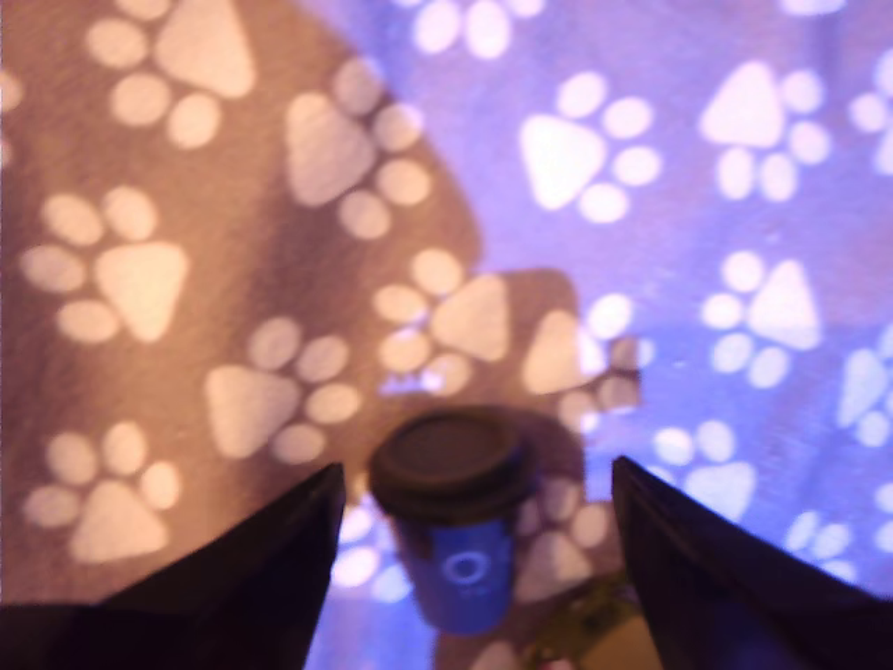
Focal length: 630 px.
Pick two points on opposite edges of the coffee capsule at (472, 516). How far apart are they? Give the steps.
True size ~ 4.6 cm
Edges: (427, 412), (510, 604)
Apparent size = sqrt((510 - 427)**2 + (604 - 412)**2) = 209 px
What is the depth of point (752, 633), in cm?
7.6
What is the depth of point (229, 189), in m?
0.132
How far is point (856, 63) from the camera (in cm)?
15.2
